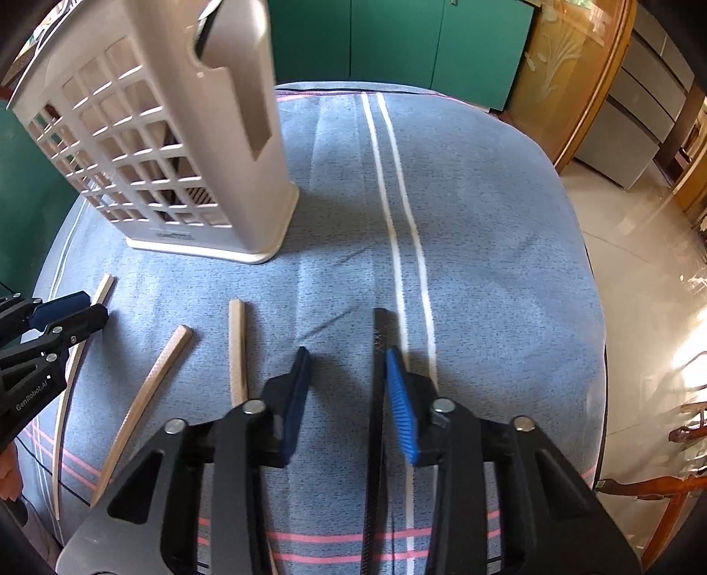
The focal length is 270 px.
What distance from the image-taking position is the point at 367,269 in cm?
14.6

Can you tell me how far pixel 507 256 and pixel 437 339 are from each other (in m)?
0.073

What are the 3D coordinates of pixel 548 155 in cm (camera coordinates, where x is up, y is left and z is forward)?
(51.7, -77.8, 76.5)

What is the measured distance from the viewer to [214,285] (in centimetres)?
14.5

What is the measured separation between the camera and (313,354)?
130 millimetres

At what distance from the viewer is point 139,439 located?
0.103m

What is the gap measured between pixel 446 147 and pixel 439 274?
0.111m

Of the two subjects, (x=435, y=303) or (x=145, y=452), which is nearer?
(x=145, y=452)

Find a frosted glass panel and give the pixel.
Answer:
(561, 58)

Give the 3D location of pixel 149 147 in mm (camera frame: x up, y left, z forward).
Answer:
(55, 79, 74)

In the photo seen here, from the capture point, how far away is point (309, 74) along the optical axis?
112.8 cm

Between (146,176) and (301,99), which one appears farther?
(301,99)

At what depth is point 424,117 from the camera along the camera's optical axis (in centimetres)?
19.3

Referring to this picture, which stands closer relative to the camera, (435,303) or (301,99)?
(435,303)

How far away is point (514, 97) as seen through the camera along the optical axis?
972mm

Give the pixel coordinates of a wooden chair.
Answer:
(653, 491)

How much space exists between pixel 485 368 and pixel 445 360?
0.077ft

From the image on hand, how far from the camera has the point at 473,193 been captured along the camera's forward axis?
6.56 inches

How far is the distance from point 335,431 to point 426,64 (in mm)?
1517
